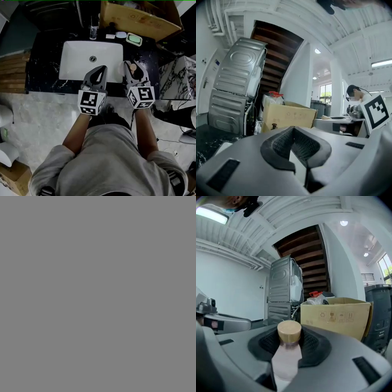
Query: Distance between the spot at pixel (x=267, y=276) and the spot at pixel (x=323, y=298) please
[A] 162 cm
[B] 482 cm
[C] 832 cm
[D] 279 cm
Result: D
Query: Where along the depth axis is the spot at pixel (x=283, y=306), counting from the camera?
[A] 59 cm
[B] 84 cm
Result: B
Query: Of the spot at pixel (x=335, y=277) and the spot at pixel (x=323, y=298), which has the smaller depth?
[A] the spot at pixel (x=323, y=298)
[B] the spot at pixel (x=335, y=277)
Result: A
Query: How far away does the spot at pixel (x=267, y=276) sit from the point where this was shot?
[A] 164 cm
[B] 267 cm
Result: B
